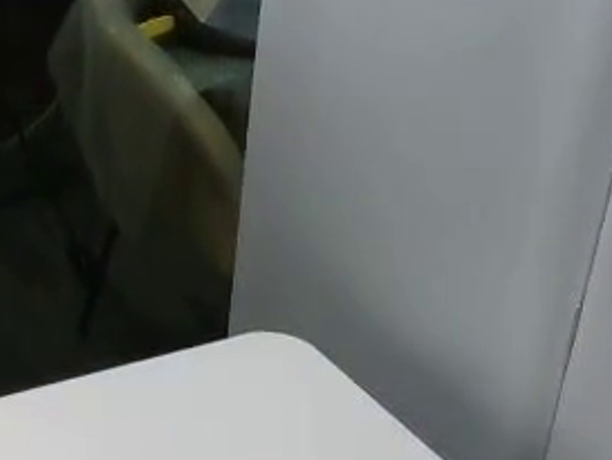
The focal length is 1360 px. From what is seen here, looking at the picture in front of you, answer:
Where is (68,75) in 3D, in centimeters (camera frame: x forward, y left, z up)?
(269.9, 46.9, 30.5)

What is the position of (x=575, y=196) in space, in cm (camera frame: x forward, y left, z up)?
(88.2, -17.2, 2.1)

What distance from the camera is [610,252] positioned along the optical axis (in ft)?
2.827

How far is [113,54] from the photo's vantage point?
7.980 feet

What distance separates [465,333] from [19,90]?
2523mm

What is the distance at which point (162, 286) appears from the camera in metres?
2.586

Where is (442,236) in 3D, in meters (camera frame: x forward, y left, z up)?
(1.012, -0.101, -0.005)

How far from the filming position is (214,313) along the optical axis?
96.77 inches

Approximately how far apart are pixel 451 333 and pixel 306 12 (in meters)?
0.300

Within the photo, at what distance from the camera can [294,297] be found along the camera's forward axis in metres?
1.219

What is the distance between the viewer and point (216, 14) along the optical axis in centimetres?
244.6

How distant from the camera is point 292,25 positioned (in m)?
1.158

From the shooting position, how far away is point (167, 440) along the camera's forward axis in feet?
2.932

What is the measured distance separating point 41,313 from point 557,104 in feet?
5.817

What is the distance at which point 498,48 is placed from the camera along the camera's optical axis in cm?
92.5

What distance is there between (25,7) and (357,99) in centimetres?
257.3

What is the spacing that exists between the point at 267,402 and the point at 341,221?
23.2cm

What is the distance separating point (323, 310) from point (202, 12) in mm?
1392
